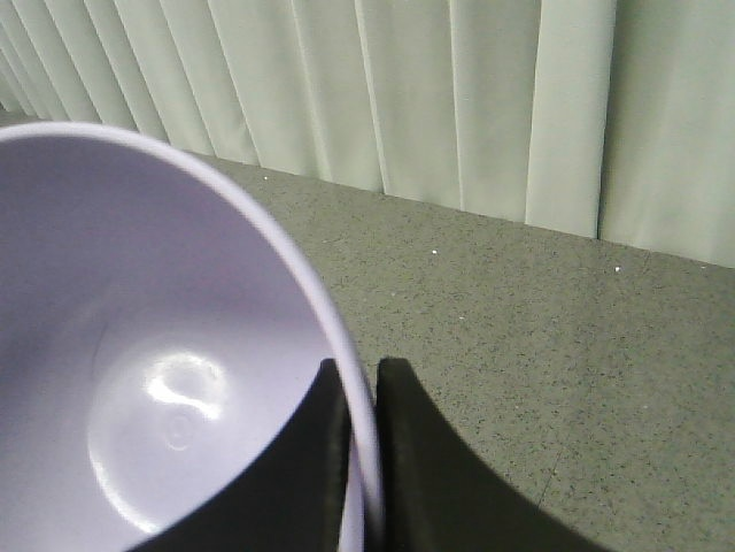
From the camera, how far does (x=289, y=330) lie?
0.16m

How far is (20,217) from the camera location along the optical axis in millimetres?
145

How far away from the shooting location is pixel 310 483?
0.235 ft

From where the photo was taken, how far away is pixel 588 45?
58.1cm

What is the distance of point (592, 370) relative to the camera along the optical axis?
56.1 cm

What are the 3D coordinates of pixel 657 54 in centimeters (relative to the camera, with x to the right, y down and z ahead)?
(30.0, -20.9, 58.6)

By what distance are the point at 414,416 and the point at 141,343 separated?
114 millimetres

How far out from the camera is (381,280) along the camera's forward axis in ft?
2.38

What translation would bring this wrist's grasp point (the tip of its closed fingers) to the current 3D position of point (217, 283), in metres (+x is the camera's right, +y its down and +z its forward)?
(-0.042, -0.023, 0.040)

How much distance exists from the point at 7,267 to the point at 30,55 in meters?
1.34

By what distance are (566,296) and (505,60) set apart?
0.28 meters

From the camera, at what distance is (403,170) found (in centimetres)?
84.0

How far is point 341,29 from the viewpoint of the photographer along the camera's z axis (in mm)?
760

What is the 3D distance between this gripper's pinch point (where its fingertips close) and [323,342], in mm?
29

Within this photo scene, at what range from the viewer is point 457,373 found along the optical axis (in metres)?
0.58

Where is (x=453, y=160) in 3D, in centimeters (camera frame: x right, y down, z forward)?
(12.1, -13.7, 79.4)

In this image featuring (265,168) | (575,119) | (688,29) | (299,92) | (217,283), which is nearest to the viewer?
(217,283)

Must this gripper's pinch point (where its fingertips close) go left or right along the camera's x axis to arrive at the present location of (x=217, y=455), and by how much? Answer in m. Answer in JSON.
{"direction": "left", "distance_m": 0.043}

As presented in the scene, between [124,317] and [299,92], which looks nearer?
[124,317]

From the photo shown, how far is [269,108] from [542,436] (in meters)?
0.67

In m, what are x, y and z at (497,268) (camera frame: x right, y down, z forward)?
(0.164, 0.013, 0.704)

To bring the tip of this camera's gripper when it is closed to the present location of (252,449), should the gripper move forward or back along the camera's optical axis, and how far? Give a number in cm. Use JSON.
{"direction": "forward", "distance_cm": 4.3}

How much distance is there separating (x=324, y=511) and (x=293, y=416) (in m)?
0.03

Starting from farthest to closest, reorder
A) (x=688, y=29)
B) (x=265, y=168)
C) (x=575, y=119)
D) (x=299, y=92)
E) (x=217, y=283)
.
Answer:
(x=265, y=168) → (x=299, y=92) → (x=575, y=119) → (x=688, y=29) → (x=217, y=283)

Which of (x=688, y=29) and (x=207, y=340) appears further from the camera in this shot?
(x=688, y=29)

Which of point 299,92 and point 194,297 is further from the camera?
point 299,92
